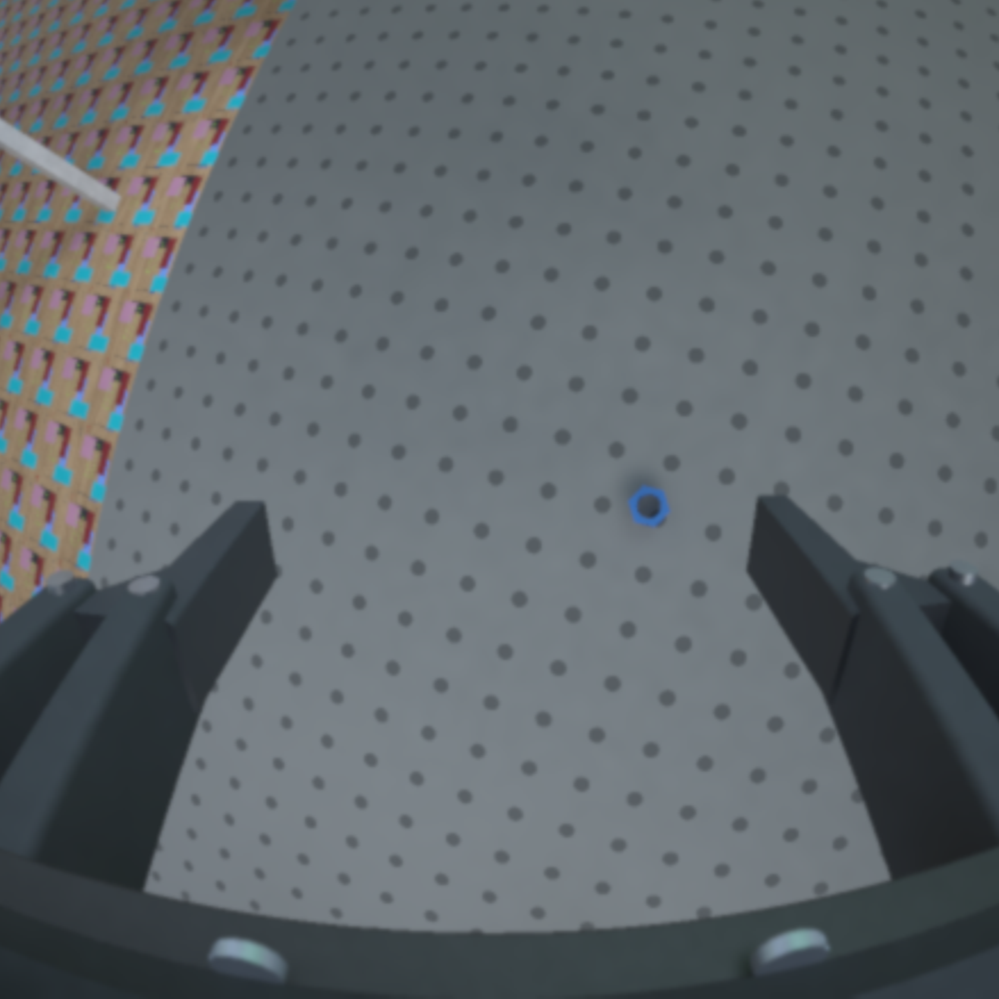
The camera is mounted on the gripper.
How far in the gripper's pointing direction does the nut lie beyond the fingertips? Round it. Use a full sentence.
The nut lies ahead of the gripper tips, along the gripper axis, by 4 in.
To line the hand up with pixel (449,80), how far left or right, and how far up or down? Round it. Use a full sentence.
Lining the jaws up with pixel (449,80) requires a translation of 1 in to the left and 5 in up.
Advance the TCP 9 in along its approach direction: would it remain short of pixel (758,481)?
Nope.
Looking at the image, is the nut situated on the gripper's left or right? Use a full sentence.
Compared with the jaws, the nut is off to the right.
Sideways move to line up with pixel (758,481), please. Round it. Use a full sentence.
Measured sideways from the fingers, the position of pixel (758,481) is 3 in to the right.
